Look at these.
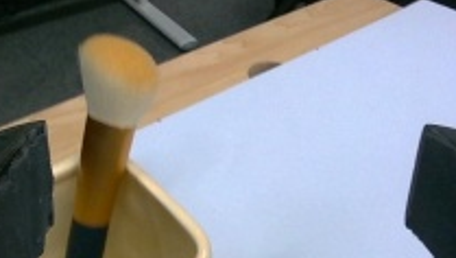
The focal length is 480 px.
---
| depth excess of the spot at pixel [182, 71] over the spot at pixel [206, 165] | 13.0 cm |
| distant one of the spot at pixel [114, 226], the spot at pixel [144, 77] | the spot at pixel [114, 226] |
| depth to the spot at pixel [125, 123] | 18.8 cm |
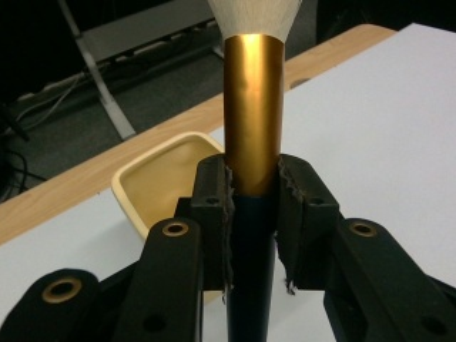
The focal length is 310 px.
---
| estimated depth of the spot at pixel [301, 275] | 7.6 cm |
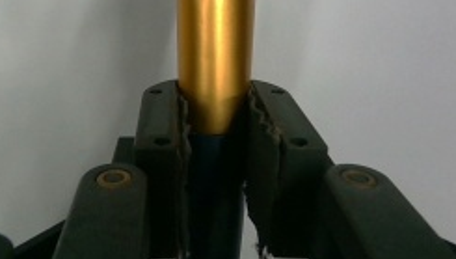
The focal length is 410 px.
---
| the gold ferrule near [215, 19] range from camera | 8.2 cm |
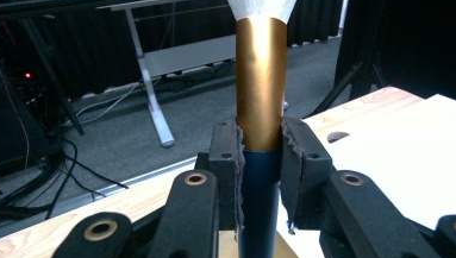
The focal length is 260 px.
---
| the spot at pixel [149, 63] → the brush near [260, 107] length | 160.6 cm |
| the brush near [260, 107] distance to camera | 9.1 cm |
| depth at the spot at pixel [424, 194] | 32.6 cm |
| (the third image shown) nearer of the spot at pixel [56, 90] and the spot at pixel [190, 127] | the spot at pixel [190, 127] |
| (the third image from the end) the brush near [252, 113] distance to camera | 8.5 cm |
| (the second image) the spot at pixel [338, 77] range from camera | 47.0 cm |
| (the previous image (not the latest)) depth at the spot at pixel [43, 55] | 14.5 cm |
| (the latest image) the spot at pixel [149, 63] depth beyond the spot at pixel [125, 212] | 120.9 cm |
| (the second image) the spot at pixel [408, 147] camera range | 35.6 cm |
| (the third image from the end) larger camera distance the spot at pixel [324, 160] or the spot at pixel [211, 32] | the spot at pixel [211, 32] |
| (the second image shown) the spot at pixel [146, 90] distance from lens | 178.5 cm |
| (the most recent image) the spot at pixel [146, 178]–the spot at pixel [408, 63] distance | 133.1 cm |
